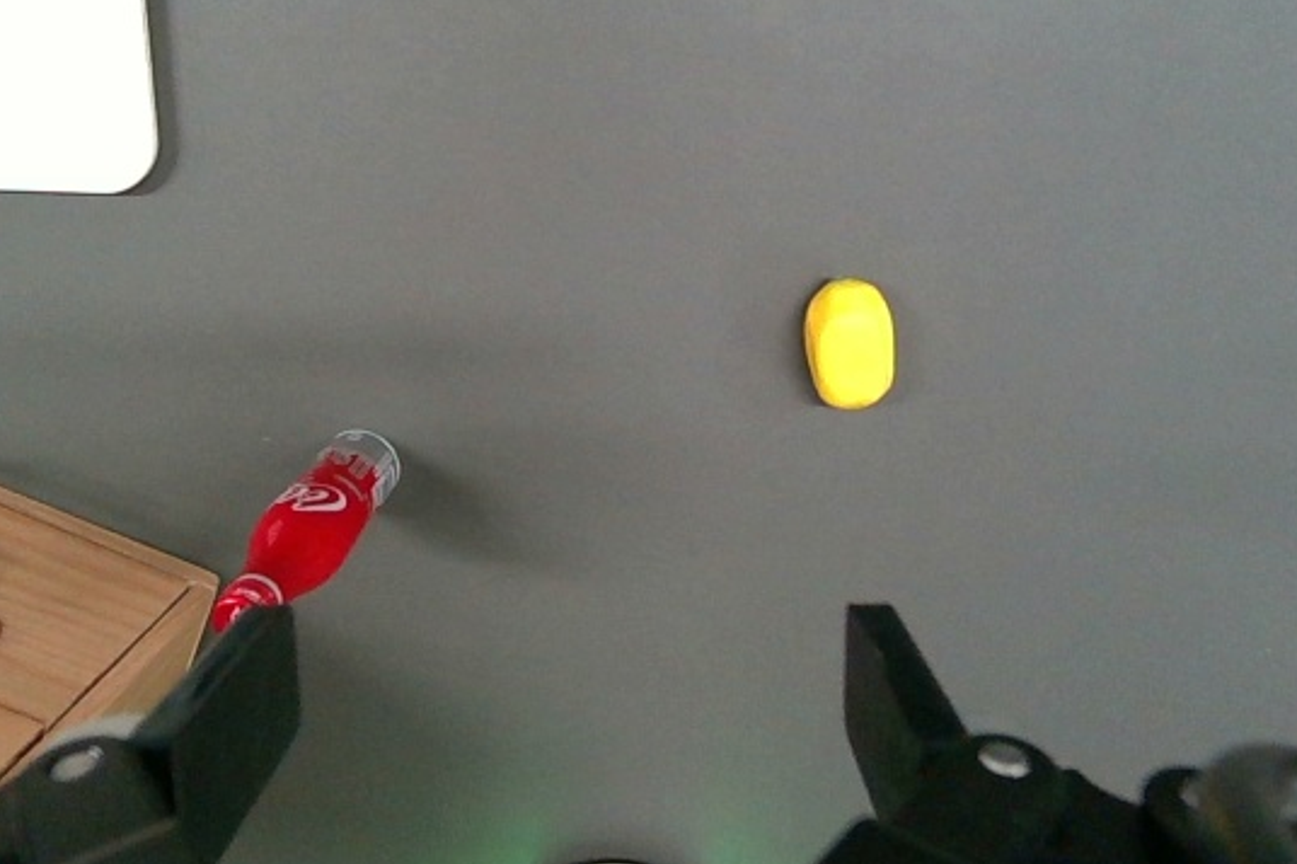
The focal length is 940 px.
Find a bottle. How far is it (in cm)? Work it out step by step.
Pixel: (303, 540)
Edge pixels: (267, 510), (339, 562)
Span in pixels = sqrt((339 - 267)**2 + (562 - 510)**2) = 89 px
Actual span ~ 5.0 cm
Distance from the camera = focal length * actual span / span in pixels = 940 * 5.0 / 89 = 52.8 cm
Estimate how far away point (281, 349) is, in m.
0.61
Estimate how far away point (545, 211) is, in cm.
58.3
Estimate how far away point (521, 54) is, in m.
0.56
